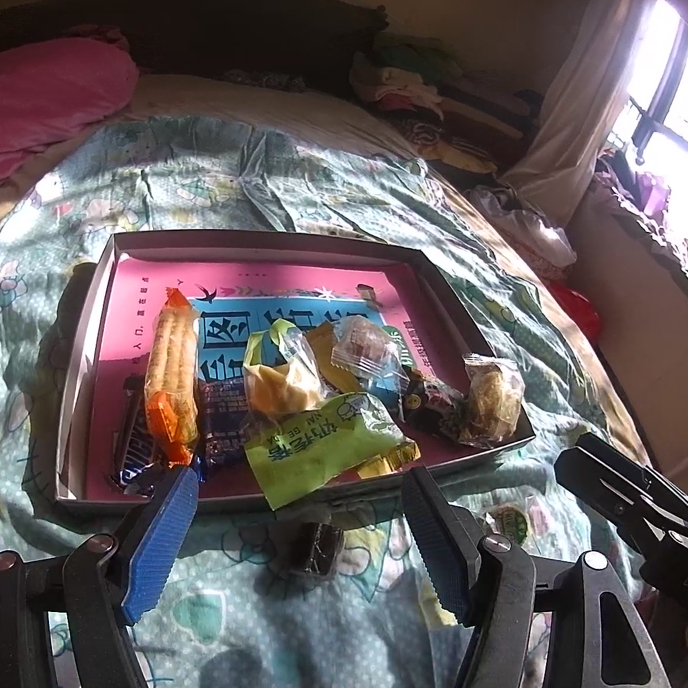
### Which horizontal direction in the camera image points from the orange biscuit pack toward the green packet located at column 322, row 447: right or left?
Right.

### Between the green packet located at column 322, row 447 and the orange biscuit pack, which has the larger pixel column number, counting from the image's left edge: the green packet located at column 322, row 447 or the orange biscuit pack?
The green packet.

